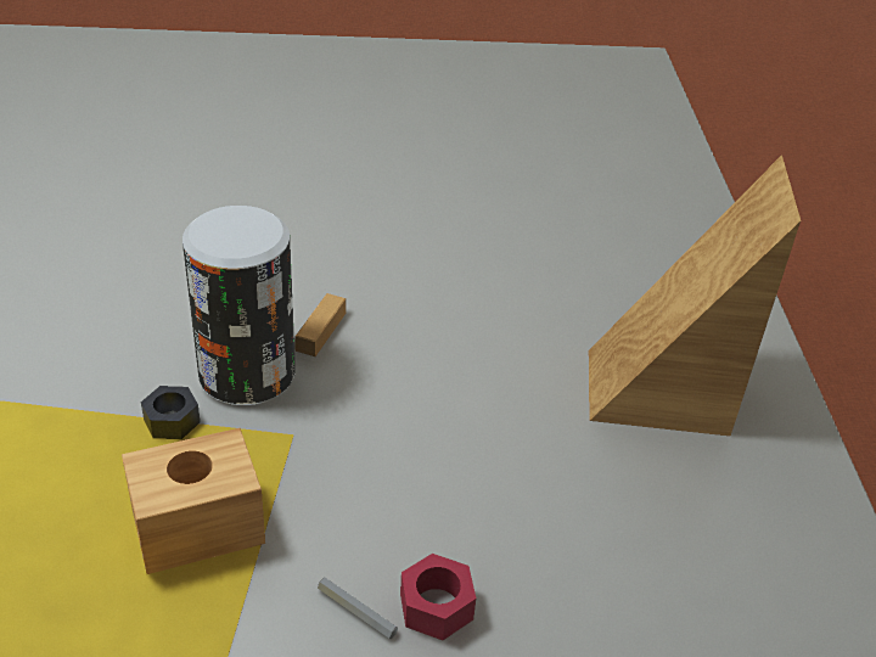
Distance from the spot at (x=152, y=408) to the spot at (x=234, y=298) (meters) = 0.096
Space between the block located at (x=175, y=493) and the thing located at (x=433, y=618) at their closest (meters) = 0.087
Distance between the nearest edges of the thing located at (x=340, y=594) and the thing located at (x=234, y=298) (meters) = 0.151
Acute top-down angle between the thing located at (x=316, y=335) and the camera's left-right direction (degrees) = 70
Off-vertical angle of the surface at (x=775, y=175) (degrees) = 29
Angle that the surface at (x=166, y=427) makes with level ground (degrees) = 90
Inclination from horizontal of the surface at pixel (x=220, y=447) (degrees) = 0
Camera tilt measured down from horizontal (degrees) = 40
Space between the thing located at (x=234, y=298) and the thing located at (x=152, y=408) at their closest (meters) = 0.013
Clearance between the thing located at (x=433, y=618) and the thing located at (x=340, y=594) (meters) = 0.005
